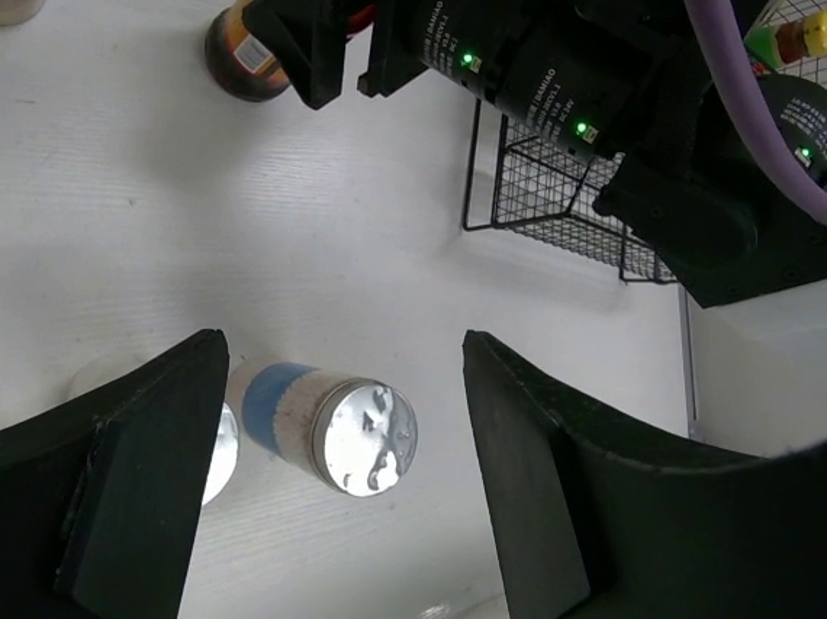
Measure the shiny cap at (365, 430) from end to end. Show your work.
Physical size ≈ 5.7 cm
Edges: (365, 380), (365, 496)
Apparent size = 496 − 380 = 116 px
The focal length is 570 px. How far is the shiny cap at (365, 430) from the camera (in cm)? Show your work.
Depth = focal length × physical size ÷ apparent size = 570 × 5.7 ÷ 116 = 28.0 cm
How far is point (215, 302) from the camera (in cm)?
39.5
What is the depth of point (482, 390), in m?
0.126
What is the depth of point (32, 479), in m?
0.062
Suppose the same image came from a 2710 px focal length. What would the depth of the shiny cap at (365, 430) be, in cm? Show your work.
Depth = focal length × physical size ÷ apparent size = 2710 × 5.7 ÷ 116 = 133.2 cm
